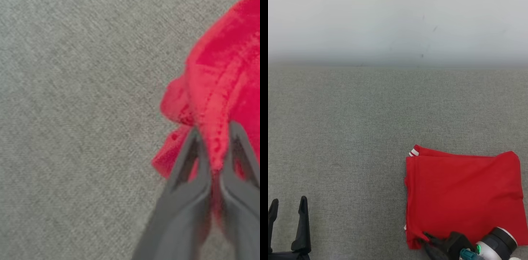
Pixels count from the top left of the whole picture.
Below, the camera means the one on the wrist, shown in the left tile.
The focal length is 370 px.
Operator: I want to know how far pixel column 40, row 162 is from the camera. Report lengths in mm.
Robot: The depth is 166 millimetres.
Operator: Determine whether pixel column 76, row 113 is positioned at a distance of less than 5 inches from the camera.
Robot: No.
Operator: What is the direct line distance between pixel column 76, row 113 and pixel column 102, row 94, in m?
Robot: Looks like 0.013 metres.
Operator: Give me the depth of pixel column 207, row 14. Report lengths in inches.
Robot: 6.7 inches.
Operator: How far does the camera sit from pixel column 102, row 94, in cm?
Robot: Its depth is about 16.7 centimetres.
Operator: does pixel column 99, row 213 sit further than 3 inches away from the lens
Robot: Yes.
